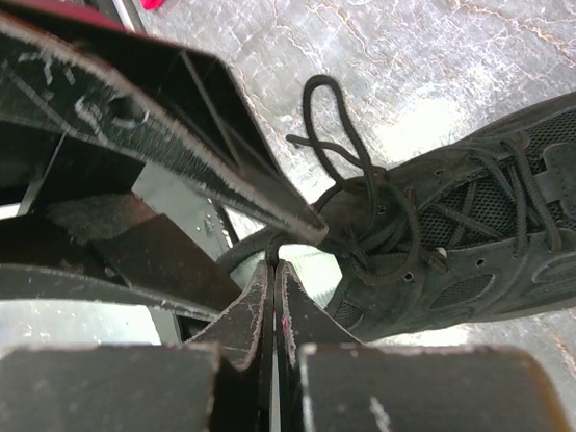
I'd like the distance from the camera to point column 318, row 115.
Roughly 299 mm.
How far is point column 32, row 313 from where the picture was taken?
Roughly 471 mm.
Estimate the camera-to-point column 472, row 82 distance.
Roughly 249 mm.
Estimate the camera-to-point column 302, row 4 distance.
Roughly 306 mm.
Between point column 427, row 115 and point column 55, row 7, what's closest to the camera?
Point column 55, row 7.
